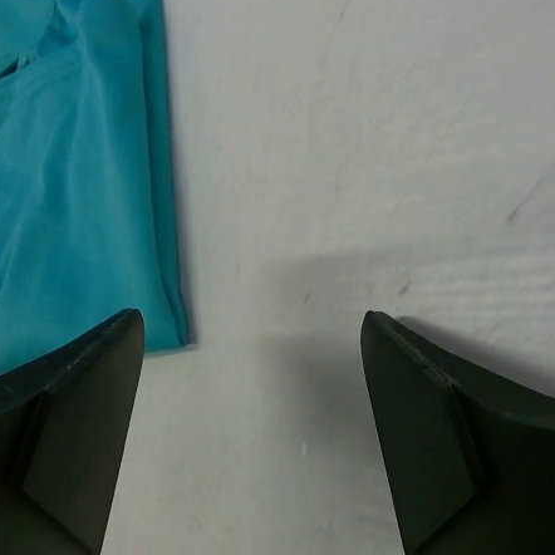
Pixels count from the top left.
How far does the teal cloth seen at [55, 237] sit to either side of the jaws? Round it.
About 10 centimeters to the left, I think.
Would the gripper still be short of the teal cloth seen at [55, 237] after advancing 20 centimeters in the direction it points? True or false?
false
